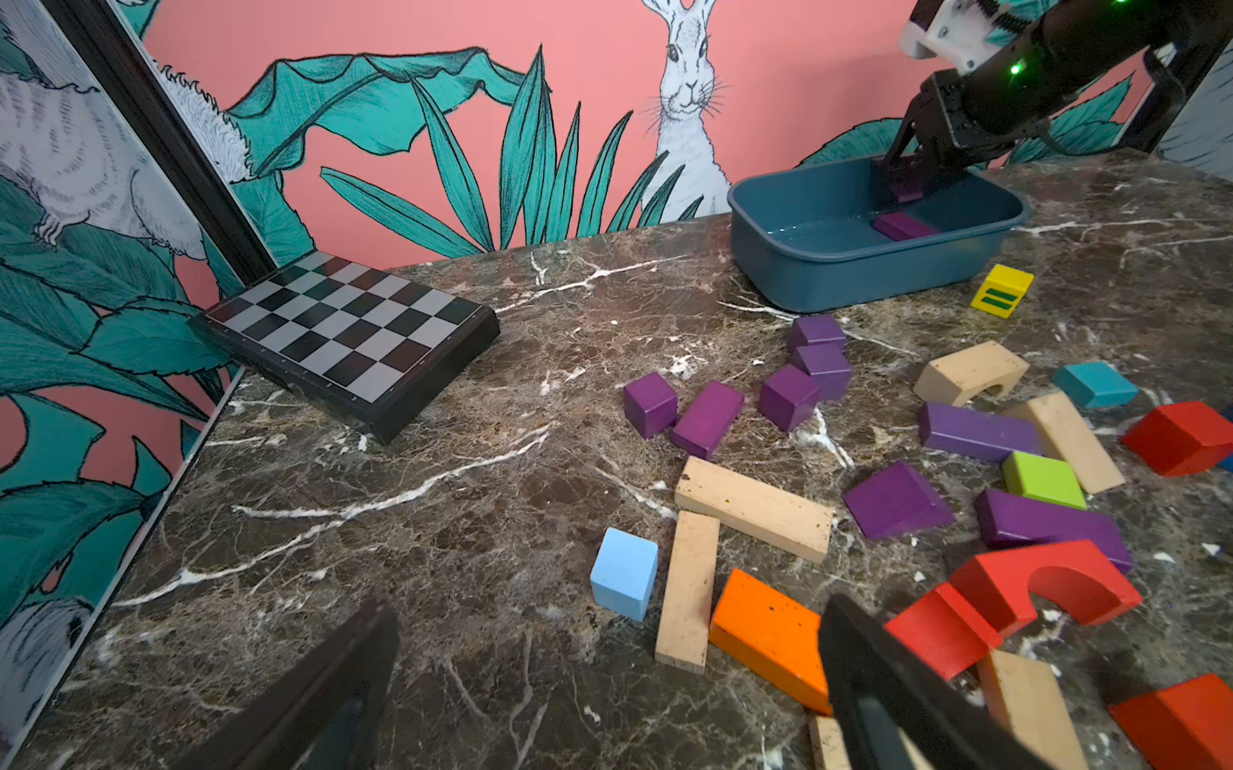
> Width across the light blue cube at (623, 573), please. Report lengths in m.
0.032 m
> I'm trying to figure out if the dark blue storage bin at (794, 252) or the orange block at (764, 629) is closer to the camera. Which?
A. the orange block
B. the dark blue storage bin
A. the orange block
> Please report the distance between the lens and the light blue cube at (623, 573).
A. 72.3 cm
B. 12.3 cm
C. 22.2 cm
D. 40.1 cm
C. 22.2 cm
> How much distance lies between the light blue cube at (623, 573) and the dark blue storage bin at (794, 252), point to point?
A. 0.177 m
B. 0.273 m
B. 0.273 m
